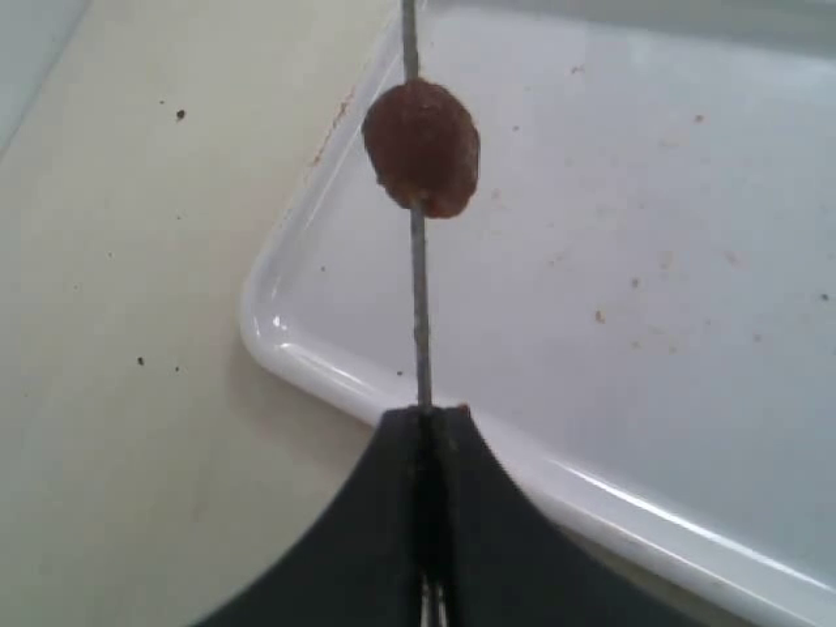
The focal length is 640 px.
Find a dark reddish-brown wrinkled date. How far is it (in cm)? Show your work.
Position in the image: (419, 131)
Endpoints: (375, 169), (475, 132)
Span in pixels = √((475 - 375)² + (169 - 132)²) = 107 px
Real span ≈ 1.8 cm
Depth = focal length × real span / span in pixels = 640 × 1.8 / 107 = 10.8 cm
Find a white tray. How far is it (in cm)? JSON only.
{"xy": [657, 408], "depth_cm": 19.5}
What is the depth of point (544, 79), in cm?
25.3
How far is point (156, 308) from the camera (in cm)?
27.8
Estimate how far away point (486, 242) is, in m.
0.23
